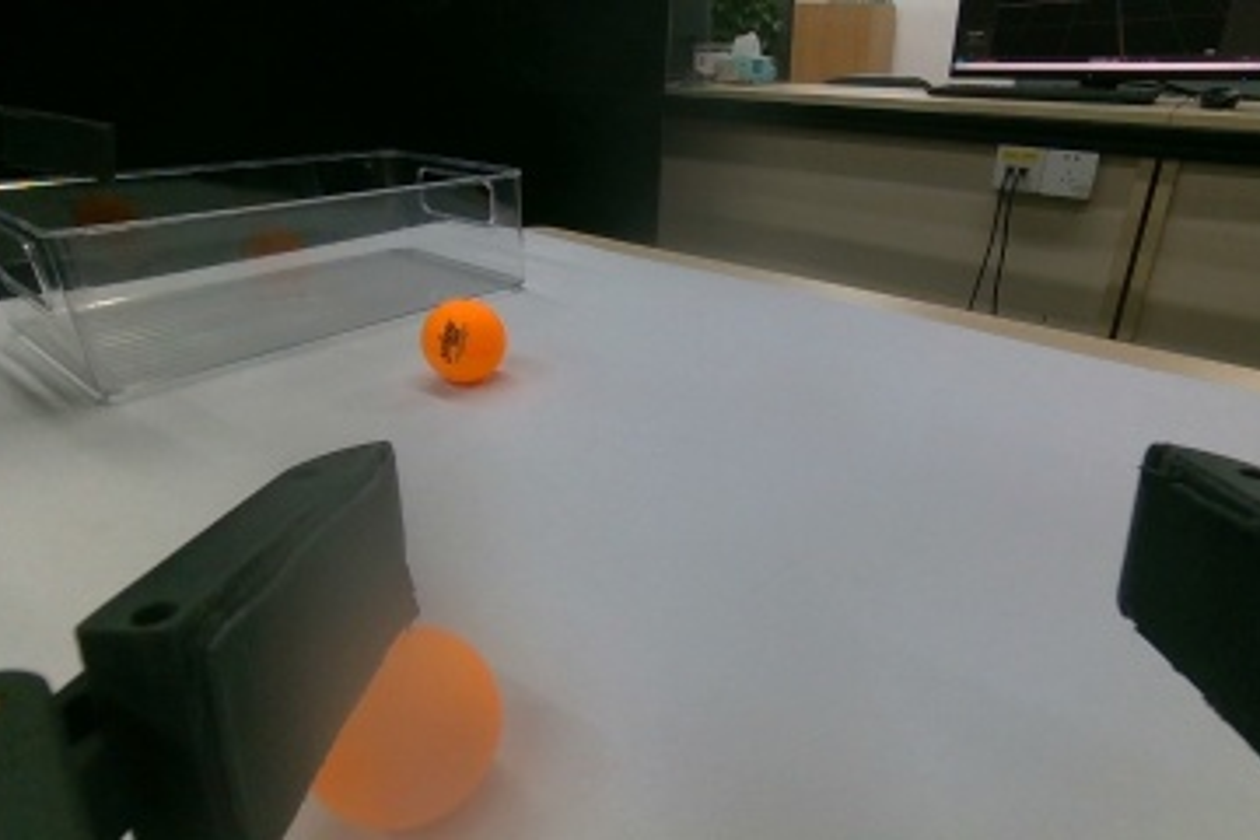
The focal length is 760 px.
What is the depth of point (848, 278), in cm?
172.7
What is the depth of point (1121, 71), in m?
1.533
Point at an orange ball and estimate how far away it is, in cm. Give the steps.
Pixel: (463, 334)
Opposite edges: (434, 310), (494, 370)
Span in the image = √((494 − 434)² + (370 − 310)²) = 85 px
Actual span ≈ 3.9 cm
Depth = focal length × actual span ÷ span in the image = 760 × 3.9 ÷ 85 = 34.9 cm
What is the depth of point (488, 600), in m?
0.227
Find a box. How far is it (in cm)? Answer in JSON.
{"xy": [176, 271], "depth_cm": 34.7}
